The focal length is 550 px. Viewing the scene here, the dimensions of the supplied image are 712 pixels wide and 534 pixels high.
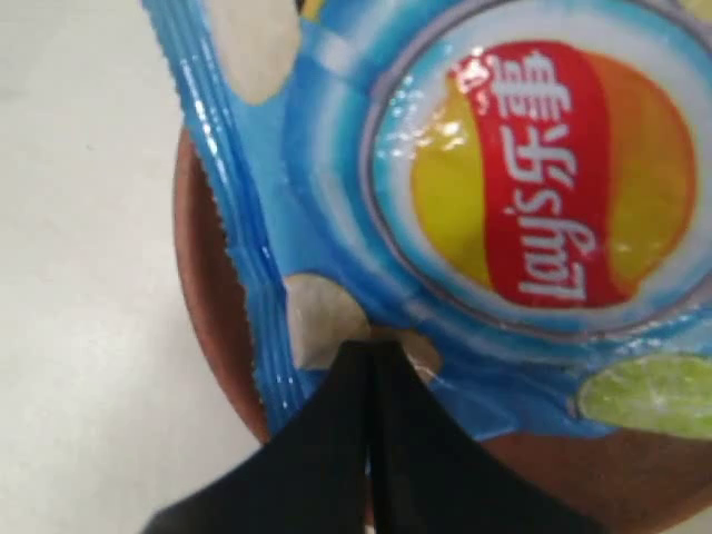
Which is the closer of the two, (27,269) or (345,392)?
(345,392)

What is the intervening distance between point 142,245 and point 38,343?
3.6 centimetres

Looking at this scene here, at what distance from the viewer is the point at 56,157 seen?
5.02 inches

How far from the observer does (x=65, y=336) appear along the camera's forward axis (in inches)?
5.26

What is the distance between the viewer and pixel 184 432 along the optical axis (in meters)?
0.136

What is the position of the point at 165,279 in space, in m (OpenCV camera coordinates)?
(-0.045, 0.008, 0.131)

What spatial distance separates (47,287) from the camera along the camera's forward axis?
0.433 feet

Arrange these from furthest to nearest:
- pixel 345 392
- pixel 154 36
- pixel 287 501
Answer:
pixel 154 36 > pixel 345 392 > pixel 287 501

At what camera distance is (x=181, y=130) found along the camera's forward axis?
0.120 m

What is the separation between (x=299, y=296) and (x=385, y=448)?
0.132 ft

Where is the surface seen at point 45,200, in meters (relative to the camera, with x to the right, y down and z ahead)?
(-0.072, -0.010, 0.129)

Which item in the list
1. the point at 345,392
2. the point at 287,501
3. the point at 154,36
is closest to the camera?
the point at 287,501

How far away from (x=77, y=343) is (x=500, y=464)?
106 mm

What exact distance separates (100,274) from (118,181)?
23 millimetres

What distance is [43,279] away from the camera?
0.132 m

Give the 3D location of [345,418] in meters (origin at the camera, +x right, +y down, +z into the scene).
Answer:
(-0.002, 0.027, 0.084)

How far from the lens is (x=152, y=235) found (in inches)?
5.11

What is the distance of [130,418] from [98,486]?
2.0 cm

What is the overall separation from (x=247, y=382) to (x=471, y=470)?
0.232 feet

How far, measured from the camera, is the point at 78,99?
12.5 cm

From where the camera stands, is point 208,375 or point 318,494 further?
point 208,375

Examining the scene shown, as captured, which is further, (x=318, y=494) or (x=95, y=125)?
(x=95, y=125)

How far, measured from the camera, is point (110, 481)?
0.455 feet
